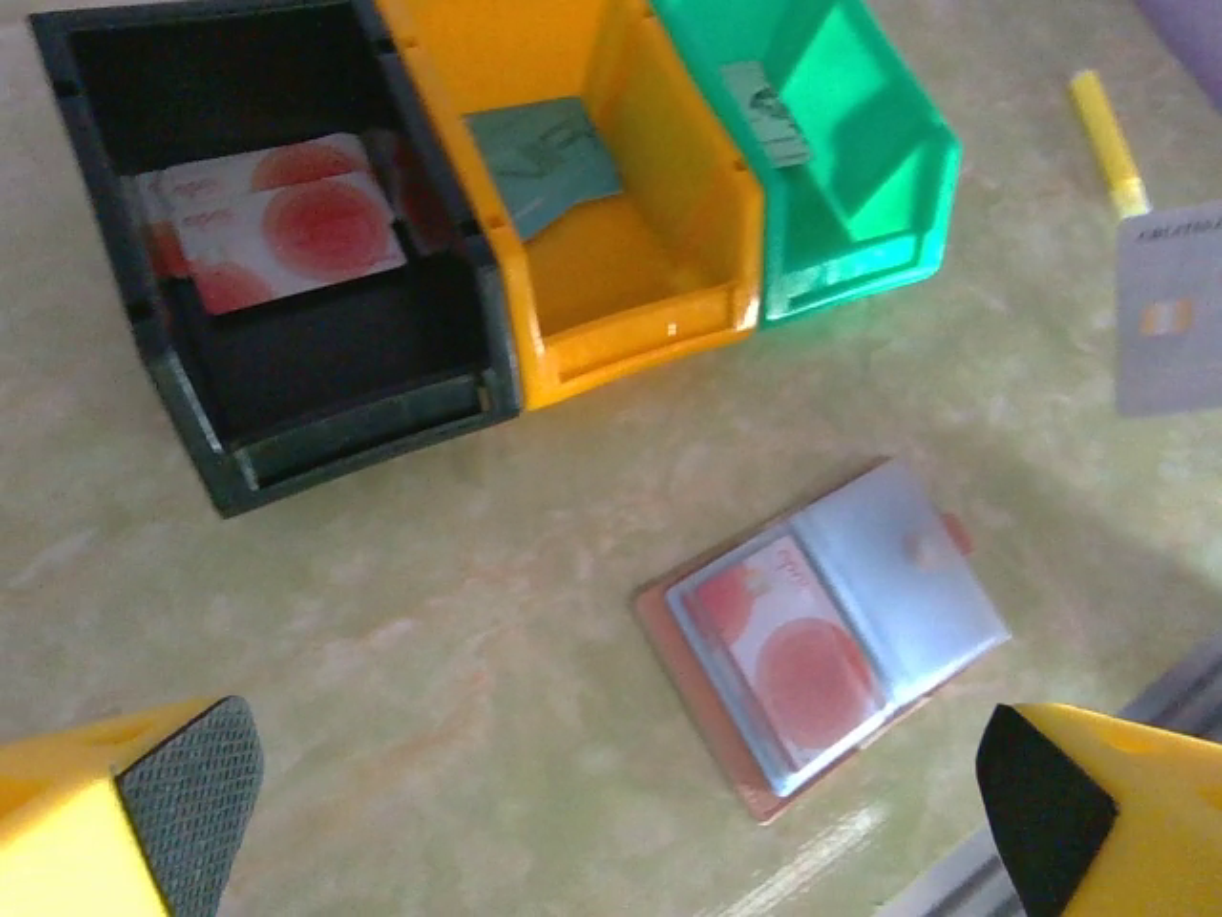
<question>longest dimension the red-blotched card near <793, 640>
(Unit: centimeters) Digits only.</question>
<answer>8.8</answer>
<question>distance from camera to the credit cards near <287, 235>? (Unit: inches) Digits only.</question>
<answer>13.0</answer>
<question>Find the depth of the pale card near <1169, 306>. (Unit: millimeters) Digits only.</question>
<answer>192</answer>
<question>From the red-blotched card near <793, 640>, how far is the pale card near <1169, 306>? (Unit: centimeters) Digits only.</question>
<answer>18.9</answer>
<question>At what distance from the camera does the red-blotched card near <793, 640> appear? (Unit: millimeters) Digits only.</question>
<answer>324</answer>
